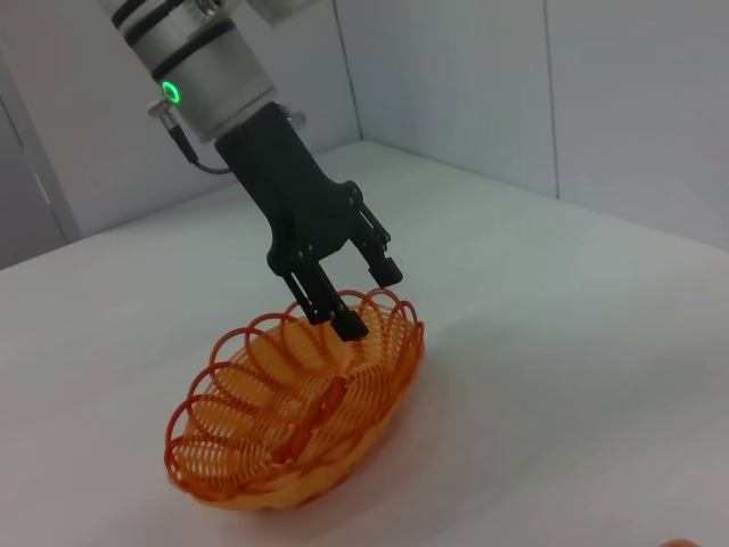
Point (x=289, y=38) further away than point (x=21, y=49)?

Yes

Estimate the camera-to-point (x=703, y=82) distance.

50.2 cm

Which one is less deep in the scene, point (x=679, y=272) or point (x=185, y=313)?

Point (x=679, y=272)

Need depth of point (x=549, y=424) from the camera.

40.9 cm

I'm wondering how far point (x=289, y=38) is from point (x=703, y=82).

57.2 cm

